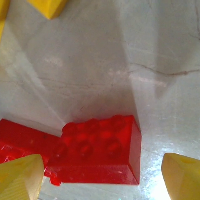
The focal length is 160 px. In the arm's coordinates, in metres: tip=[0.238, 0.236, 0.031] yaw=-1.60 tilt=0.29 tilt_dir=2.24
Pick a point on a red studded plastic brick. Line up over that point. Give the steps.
Red studded plastic brick: pixel (101, 152)
Spot straight below the gripper: (101, 162)
Gap right in the image ≈ 0.001 m
Gap up in the image ≈ 0.013 m
Image right, in the arm's axes = (cos(yaw), sin(yaw)) = (cos(-1.60), sin(-1.60)) = (-0.029, -1.000)
Image up, in the arm's axes = (-sin(yaw), cos(yaw)) = (1.000, -0.029)
Move = gap right * image right + gap up * image up = 0.001 * (-0.029, -1.000) + 0.013 * (1.000, -0.029) = (0.013, -0.001) m
New position = tip + move = (0.238, 0.236) + (0.013, -0.001) = (0.251, 0.235) m
Length of the move = sqrt(0.013^2 + (-0.001)^2) = 0.013 m
Lined up before the move (within 0.02 m)? 0.013 < 0.02, so yes
